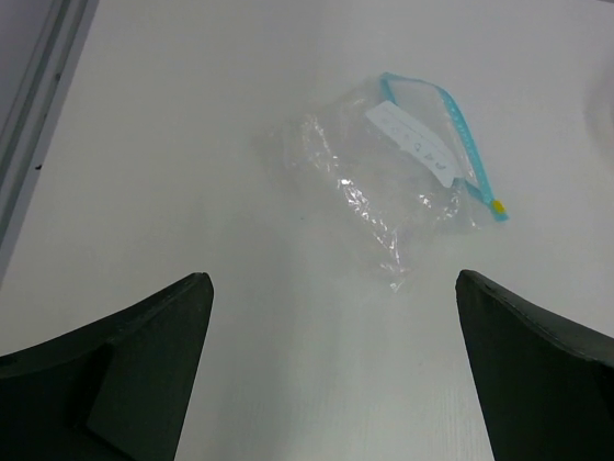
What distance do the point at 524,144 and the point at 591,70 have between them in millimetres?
171

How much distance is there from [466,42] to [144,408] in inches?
23.16

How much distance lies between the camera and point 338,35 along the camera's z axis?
0.533 meters

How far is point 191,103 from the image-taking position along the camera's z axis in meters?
0.484

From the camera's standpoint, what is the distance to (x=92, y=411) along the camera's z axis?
3.18 inches

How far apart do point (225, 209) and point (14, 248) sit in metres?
0.200

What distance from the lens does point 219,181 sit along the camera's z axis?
456 mm

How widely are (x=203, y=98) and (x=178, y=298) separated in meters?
0.412

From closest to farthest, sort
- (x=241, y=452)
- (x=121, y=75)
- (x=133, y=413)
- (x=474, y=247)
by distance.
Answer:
1. (x=133, y=413)
2. (x=241, y=452)
3. (x=474, y=247)
4. (x=121, y=75)

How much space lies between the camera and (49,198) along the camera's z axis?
437mm

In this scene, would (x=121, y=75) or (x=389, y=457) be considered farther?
(x=121, y=75)

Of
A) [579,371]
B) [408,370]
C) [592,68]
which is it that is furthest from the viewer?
[592,68]

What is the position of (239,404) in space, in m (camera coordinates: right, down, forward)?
(-0.060, 0.156, 0.388)

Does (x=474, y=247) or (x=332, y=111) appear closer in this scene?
(x=474, y=247)

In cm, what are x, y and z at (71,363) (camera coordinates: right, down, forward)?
(-4.0, 2.3, 7.6)

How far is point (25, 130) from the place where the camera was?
0.464 meters

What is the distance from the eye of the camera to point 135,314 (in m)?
0.106

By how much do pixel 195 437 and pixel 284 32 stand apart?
45.6 centimetres

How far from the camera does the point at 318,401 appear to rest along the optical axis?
39.4 centimetres

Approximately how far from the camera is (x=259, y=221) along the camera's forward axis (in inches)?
17.53

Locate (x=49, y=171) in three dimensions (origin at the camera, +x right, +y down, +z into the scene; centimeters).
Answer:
(-26.1, -6.0, 44.6)

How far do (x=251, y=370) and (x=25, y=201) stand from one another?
279 millimetres
